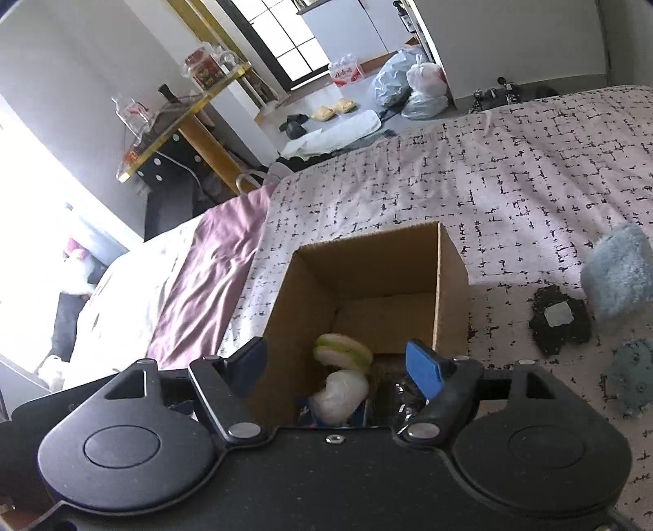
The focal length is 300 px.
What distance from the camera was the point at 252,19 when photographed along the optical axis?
215.3 centimetres

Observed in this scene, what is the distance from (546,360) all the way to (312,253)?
0.787 ft

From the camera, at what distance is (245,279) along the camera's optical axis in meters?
0.508

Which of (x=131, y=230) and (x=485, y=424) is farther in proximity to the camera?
(x=131, y=230)

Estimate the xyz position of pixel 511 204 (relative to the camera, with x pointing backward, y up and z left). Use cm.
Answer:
(-31.2, 7.7, -20.9)

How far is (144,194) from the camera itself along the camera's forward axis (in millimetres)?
1334

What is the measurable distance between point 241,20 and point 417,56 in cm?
215.1

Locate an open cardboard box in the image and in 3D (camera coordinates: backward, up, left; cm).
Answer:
(449,266), at (-21.7, 0.2, -8.5)

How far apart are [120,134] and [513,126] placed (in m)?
1.755

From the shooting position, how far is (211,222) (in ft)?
2.242

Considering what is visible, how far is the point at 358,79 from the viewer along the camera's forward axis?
6.752ft

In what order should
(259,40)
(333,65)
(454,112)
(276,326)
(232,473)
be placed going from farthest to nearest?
(259,40)
(333,65)
(454,112)
(276,326)
(232,473)

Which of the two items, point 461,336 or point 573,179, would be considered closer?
point 461,336

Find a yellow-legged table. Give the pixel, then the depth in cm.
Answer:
(184, 119), 61.2 cm

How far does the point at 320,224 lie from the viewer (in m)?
0.488

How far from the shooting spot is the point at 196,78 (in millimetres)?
798

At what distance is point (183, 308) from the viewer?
555 mm

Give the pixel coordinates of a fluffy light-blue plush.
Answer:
(618,276)

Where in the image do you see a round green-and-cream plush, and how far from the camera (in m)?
(342, 352), 0.262 m

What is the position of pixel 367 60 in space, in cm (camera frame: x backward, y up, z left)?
(-208.0, 172.8, -26.5)

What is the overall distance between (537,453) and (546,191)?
36.1 centimetres
